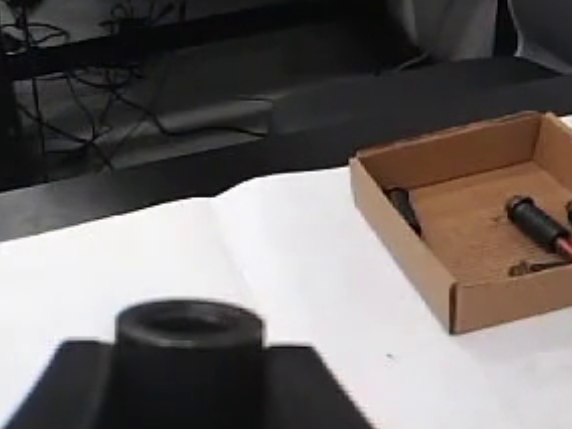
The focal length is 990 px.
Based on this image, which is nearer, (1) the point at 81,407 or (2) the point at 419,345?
(1) the point at 81,407

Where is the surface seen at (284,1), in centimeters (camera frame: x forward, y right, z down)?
(250.0, -0.2, -54.1)

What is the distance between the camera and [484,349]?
2.024 ft

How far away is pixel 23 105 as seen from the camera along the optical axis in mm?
2291

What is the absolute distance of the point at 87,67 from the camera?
2372mm

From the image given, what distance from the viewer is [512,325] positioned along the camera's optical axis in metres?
0.634

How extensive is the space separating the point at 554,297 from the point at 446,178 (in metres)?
0.148

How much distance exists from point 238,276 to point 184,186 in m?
0.123

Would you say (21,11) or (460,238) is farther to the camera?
(21,11)

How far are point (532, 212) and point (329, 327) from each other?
0.547 ft

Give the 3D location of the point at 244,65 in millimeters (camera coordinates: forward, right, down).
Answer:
(2390, -99, -361)

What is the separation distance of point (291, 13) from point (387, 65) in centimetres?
29.8

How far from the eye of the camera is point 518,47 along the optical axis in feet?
5.142

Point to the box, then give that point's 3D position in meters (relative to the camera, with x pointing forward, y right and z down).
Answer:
(510, 291), at (0.618, 0.133, 0.045)

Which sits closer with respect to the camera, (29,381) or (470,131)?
(29,381)

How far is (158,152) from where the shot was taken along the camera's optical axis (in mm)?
2106

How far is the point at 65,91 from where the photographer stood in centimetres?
233.1

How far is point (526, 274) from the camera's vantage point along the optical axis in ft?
2.024
